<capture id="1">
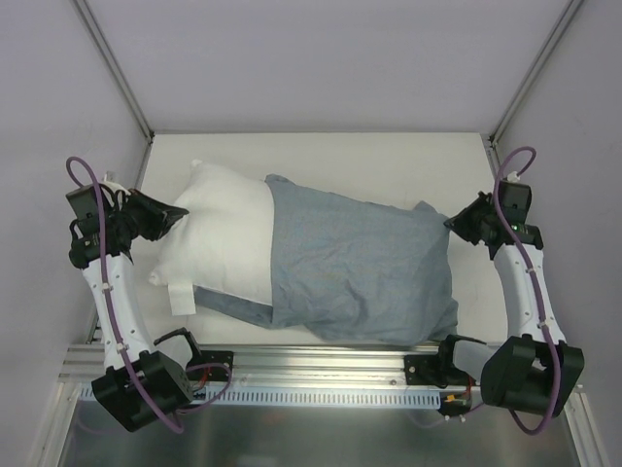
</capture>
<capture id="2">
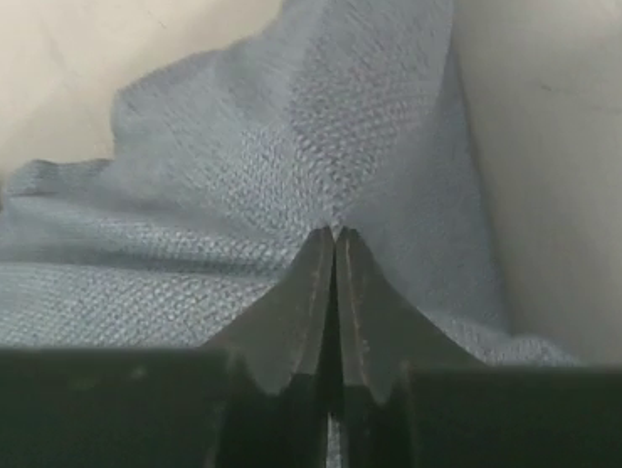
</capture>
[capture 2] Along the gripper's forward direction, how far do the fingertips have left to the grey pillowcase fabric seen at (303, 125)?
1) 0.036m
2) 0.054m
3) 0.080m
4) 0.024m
1) 0.036m

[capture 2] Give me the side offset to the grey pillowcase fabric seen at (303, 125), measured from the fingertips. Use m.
Left 0.007m

